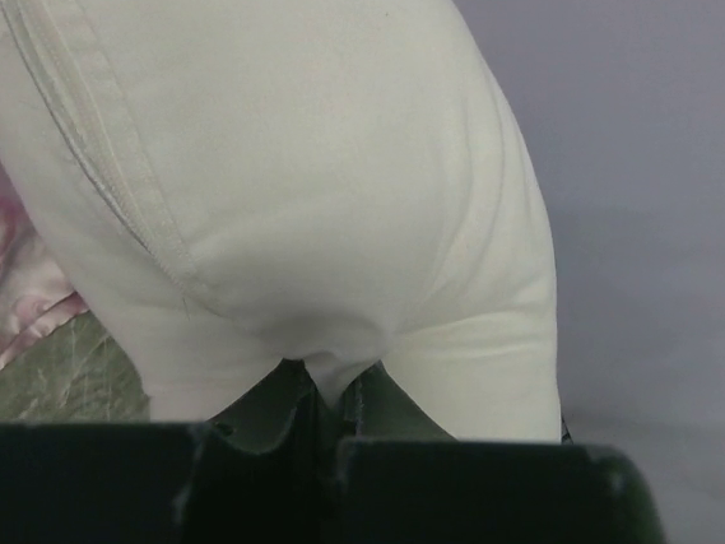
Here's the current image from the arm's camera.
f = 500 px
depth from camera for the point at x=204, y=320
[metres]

Close to 0.118 m.

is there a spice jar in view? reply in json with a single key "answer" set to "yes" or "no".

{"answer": "no"}

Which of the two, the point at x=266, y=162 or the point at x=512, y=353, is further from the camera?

The point at x=512, y=353, I'd say.

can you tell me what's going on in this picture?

a dark gripper is pinching a big white pillow with a zipper seam, with some pink and white fabric and a greenish surface off to the left.

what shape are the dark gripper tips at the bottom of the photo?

they look roughly like triangles or wedges.

